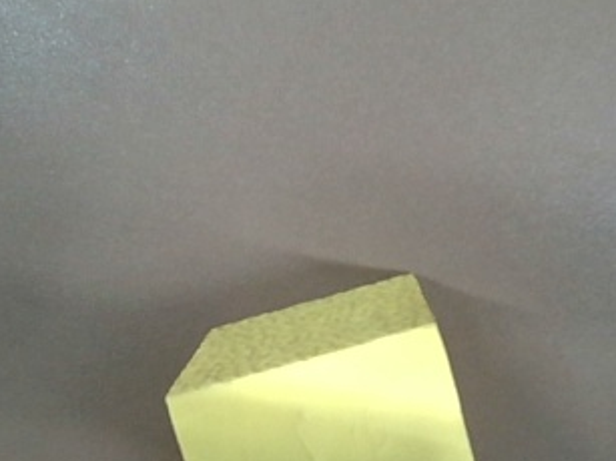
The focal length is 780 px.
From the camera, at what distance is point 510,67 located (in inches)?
8.22

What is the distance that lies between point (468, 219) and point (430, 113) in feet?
0.102

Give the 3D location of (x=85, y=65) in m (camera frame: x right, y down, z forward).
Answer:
(-0.060, -0.045, 0.215)

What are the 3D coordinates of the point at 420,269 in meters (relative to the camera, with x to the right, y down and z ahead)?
(0.032, 0.011, 0.217)

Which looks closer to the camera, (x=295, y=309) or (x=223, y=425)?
(x=223, y=425)

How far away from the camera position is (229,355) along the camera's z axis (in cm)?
18.3

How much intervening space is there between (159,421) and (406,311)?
0.299 ft

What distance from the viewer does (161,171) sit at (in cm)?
21.7

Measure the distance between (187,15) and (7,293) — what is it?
0.094 metres

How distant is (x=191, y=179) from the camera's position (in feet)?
0.713

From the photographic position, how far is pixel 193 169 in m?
0.217

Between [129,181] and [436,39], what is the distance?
9.2 centimetres

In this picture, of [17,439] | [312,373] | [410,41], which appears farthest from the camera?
[17,439]

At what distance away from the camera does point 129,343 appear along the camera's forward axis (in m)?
0.225

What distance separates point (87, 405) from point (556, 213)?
0.145m

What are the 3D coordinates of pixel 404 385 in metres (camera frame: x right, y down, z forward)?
(0.020, 0.032, 0.161)

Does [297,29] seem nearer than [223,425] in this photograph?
No

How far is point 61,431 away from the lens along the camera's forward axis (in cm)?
22.9

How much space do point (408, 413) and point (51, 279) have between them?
11.5 centimetres

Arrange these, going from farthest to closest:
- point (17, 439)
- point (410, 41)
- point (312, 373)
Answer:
point (17, 439) > point (410, 41) > point (312, 373)

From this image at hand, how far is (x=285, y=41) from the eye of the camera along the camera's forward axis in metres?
0.211

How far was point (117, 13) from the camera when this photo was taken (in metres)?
0.212
